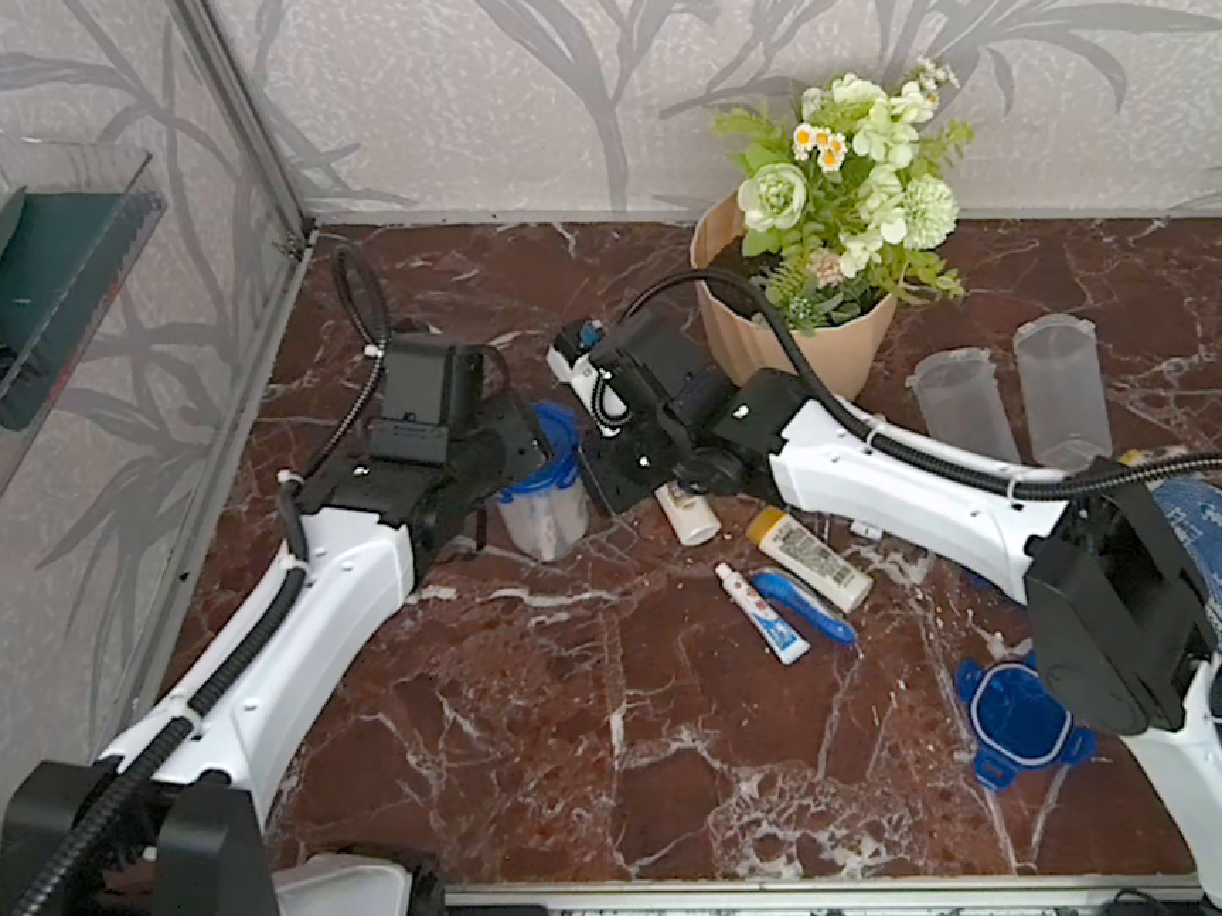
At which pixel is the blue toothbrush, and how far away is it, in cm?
(773, 586), 92.7 cm
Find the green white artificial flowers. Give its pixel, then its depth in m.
(843, 210), 0.860 m
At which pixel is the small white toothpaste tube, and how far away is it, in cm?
(787, 646), 89.9 cm
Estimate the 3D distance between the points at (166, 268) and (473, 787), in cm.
57.9
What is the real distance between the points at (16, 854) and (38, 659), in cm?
51.7
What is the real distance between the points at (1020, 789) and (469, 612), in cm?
48.8
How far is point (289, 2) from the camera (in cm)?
104.7
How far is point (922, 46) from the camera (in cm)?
110.4
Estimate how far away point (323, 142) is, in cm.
118.5
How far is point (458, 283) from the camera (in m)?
1.180
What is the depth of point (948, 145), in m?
0.883
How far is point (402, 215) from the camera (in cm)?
126.1
